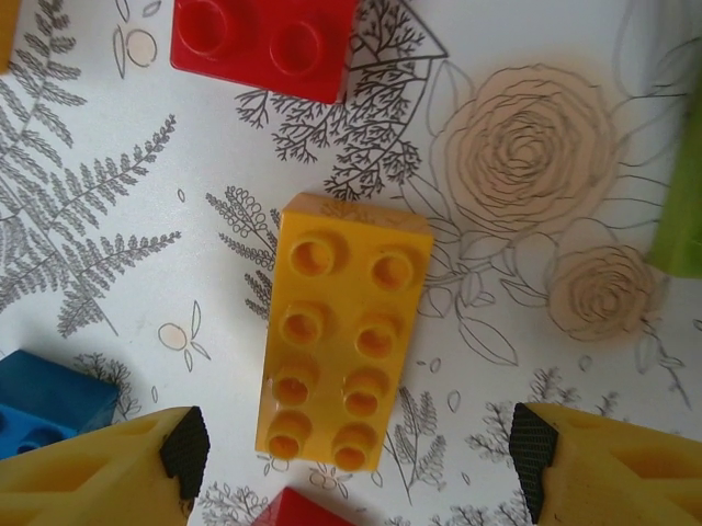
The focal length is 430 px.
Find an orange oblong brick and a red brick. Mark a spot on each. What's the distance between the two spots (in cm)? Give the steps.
Orange oblong brick: at (347, 340), depth ≈ 9.5 cm
Red brick: at (263, 39), depth ≈ 7.5 cm
Offset in the image plane ≈ 5.8 cm
Depth offset = 9.5 - 7.5 = 2.0 cm
Total distance = √(offset in the image plane² + depth offset²) = √(5.8² + 2.0²) = 6.1 cm
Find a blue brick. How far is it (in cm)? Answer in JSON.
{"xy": [49, 401], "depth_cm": 11.3}
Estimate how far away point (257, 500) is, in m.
0.139
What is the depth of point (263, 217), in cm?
10.7
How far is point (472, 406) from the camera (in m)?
0.122
